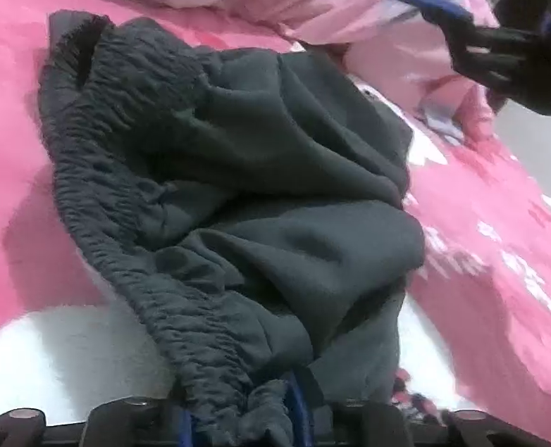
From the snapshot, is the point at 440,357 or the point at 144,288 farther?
the point at 440,357

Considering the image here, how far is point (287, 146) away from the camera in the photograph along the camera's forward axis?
7.02 inches

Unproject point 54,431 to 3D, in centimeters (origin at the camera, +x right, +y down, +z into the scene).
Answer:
(-4.2, 3.9, 8.8)

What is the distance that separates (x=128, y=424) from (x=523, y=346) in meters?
0.295

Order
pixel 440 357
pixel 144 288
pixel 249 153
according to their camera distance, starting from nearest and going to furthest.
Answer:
pixel 144 288 → pixel 249 153 → pixel 440 357

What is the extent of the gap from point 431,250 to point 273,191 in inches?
8.18

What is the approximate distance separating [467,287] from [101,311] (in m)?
0.256

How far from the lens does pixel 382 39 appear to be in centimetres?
66.6

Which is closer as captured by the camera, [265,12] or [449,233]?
[449,233]

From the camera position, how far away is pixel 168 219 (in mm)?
176

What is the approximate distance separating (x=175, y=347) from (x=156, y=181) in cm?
7.5

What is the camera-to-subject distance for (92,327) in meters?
0.151

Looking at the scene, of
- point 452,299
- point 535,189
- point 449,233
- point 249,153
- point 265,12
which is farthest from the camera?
point 535,189

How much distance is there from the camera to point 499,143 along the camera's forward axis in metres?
1.108

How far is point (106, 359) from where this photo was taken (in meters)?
0.144

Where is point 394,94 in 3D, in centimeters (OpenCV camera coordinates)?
(16.7, -18.0, 71.0)

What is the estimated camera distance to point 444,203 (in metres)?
0.475

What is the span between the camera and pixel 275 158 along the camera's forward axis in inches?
7.07

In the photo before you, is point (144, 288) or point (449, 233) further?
point (449, 233)

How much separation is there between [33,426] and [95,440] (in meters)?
0.013

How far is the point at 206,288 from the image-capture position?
0.152 meters

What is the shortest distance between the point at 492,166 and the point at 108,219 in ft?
2.489

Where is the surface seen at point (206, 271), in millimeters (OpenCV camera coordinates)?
(-20, 14, 155)
